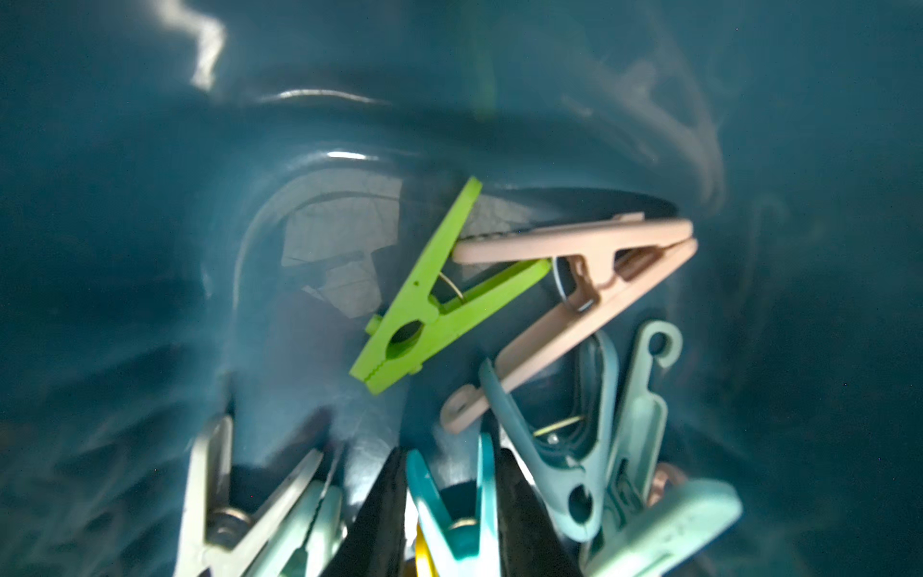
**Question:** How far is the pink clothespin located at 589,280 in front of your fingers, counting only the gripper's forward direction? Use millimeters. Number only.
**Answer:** 9

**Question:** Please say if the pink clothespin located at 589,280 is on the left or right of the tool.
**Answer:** right

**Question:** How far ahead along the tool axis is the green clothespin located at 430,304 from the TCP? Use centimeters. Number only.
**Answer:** 0.6

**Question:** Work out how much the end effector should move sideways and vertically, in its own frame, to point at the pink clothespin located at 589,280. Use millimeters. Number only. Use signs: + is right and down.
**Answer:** [33, -53]

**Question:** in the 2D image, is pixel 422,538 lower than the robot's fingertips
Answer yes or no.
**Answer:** Yes.

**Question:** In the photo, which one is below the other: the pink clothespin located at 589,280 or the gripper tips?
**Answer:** The gripper tips.

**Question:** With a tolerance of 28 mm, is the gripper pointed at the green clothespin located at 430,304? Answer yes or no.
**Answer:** No.

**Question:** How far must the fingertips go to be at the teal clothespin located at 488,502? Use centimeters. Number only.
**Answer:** 1.4

